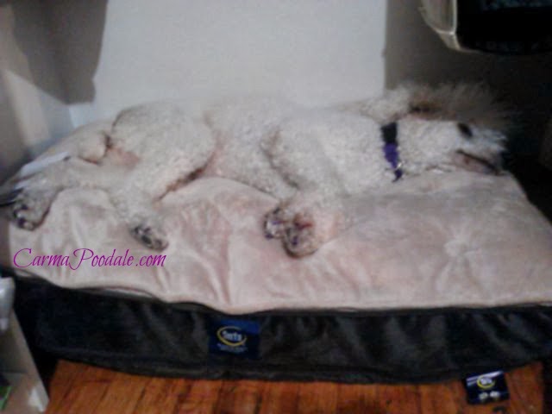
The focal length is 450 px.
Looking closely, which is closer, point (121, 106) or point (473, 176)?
point (473, 176)

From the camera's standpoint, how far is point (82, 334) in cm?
109

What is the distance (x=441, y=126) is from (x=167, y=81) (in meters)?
0.99

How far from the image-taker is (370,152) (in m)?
1.35

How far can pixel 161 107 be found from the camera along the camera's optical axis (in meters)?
1.44

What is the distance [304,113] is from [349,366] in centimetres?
77

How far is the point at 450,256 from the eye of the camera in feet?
3.41

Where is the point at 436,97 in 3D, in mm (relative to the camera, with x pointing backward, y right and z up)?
(-1420, 505, 343)

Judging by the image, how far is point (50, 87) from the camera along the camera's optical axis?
5.37 feet

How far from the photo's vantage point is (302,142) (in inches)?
49.6

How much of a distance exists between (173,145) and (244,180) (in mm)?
232

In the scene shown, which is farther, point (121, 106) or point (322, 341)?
point (121, 106)

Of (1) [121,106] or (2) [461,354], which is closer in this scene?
(2) [461,354]

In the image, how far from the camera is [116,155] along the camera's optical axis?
1.40 meters

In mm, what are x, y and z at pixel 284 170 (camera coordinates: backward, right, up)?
(-1276, 23, 104)

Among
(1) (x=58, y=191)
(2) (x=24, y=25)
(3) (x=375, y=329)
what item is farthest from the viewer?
(2) (x=24, y=25)

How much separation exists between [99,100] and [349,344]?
1325 mm

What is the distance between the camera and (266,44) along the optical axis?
160 centimetres

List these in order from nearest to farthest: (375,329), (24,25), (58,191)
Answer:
(375,329), (58,191), (24,25)

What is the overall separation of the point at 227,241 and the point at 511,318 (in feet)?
2.16

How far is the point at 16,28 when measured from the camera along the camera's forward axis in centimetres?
145

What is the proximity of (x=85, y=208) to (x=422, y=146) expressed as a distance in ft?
3.12

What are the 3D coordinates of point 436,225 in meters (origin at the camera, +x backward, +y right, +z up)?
(-1.10, 0.39, -0.04)
